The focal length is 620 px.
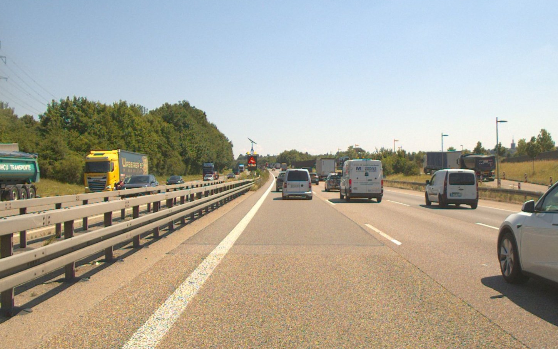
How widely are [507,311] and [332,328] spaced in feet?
7.58

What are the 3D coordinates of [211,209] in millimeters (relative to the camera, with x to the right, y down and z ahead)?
(-2873, 1432, 26534)

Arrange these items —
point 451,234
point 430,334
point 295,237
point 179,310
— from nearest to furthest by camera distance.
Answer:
point 430,334
point 179,310
point 295,237
point 451,234

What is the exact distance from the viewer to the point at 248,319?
6.57 m

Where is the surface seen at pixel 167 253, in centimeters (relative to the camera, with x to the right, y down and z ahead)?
(-216, 147, 1214)

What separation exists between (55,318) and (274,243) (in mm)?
7441

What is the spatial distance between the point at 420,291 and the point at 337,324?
7.19ft

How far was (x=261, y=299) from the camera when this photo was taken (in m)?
7.67

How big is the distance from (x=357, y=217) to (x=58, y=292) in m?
15.0

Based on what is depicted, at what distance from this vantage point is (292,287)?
8558mm

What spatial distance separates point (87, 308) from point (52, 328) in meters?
0.88

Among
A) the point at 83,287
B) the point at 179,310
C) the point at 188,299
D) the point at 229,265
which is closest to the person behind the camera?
the point at 179,310

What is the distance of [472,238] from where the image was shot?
49.2 ft

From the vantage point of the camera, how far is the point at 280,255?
11.9 m

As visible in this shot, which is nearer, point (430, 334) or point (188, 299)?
point (430, 334)

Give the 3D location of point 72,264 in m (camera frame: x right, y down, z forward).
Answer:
(-2.86, 1.19, 8.71)

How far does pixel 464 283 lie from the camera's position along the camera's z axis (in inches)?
346

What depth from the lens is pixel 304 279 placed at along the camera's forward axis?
358 inches

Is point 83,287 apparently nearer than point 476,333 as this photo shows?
No

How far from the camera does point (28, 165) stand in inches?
1540

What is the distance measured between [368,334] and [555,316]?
2.30 metres

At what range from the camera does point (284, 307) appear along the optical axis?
7.18 m

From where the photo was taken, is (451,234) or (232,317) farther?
(451,234)
